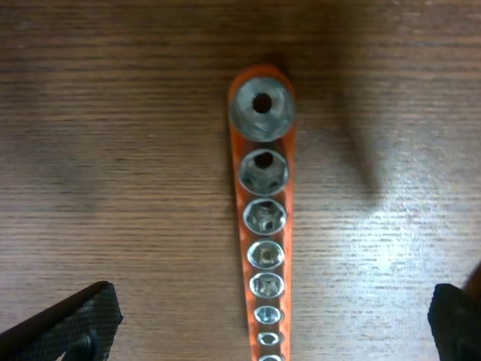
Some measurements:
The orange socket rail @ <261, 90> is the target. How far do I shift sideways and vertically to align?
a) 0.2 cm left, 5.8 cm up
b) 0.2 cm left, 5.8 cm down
a

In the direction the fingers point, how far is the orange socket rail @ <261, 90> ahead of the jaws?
0.7 cm

